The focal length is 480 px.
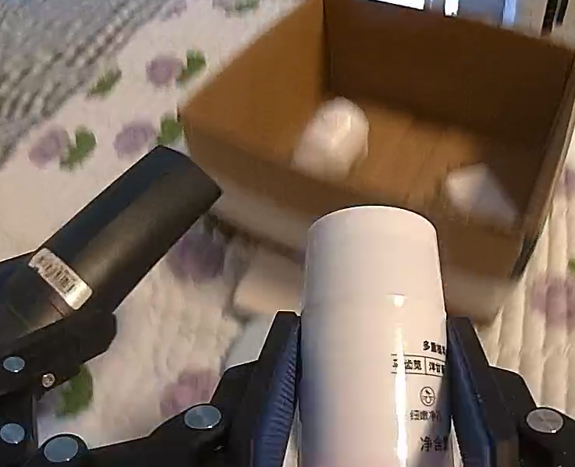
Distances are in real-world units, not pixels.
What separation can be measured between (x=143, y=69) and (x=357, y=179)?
266mm

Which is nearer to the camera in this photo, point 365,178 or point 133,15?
point 365,178

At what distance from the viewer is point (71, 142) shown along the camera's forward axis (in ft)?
1.337

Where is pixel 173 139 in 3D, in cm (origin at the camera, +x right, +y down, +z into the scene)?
(-10.3, -8.2, 41.7)

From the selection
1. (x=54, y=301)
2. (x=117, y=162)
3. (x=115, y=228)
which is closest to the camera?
(x=54, y=301)

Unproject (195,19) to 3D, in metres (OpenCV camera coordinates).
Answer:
(-0.117, -0.248, 0.523)

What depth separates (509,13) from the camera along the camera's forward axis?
160.6 cm

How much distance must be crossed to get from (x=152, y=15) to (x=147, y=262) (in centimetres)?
46.5

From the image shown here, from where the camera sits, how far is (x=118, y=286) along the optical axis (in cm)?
16.5

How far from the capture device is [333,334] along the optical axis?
0.335ft

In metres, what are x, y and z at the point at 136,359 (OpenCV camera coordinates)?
(-0.108, 0.088, 0.320)

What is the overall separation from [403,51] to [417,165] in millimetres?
95

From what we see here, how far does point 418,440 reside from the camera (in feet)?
0.294

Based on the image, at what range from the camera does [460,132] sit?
38.6 centimetres

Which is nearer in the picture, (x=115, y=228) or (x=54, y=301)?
(x=54, y=301)

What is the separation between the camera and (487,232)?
20.8cm

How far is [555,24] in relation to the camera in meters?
1.410

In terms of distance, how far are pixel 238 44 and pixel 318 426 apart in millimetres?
469

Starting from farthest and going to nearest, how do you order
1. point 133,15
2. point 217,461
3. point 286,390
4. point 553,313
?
point 133,15 → point 553,313 → point 286,390 → point 217,461

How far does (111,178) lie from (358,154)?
208 millimetres

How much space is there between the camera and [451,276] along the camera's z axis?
0.817 feet

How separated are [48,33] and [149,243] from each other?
48.7 centimetres

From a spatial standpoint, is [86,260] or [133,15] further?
[133,15]
